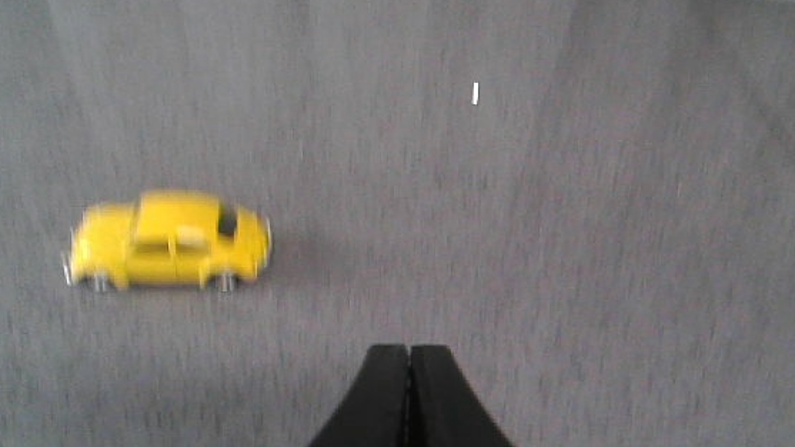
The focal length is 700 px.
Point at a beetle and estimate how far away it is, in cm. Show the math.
Location: (170, 244)
Opposite edges: (72, 239), (272, 241)
Size in pixels = sqrt((272 - 72)^2 + (241 - 239)^2) = 200 px
True size ≈ 11.0 cm
Distance = focal length * true size / size in pixels = 700 * 11.0 / 200 = 38.5 cm
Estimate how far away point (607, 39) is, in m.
0.65
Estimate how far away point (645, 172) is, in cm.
51.3
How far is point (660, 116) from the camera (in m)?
0.56
